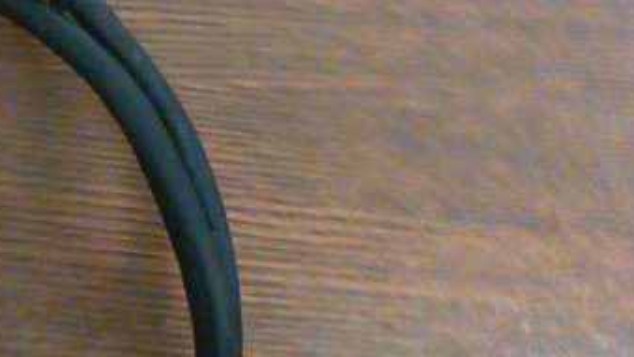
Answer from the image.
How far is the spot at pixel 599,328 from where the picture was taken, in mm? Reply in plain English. The z-distance from the camera to the spot at pixel 599,328 is 133mm.
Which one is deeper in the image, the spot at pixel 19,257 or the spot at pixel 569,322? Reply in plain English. Between the spot at pixel 19,257 and the spot at pixel 569,322, the one that lies farther from the camera is the spot at pixel 569,322.
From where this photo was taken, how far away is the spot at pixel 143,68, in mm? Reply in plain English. The depth at the spot at pixel 143,68 is 107mm.
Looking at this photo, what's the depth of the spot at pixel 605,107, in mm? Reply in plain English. The camera is separated from the spot at pixel 605,107 by 141mm.
